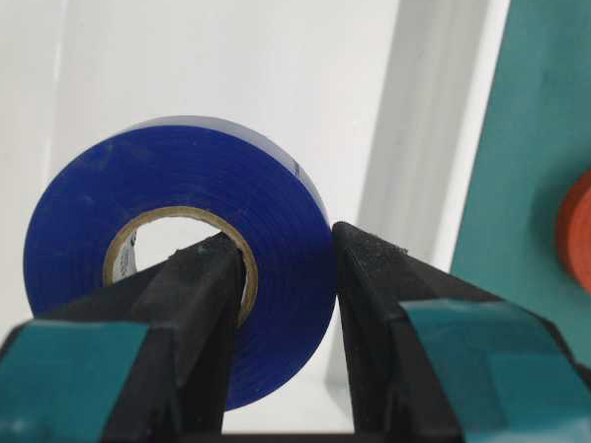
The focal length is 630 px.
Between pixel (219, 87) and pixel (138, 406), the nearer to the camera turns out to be pixel (138, 406).
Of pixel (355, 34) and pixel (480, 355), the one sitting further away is pixel (355, 34).
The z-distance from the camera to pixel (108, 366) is 8 cm.
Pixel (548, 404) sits 7 cm from the camera.
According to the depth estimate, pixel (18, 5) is 28 cm from the camera.
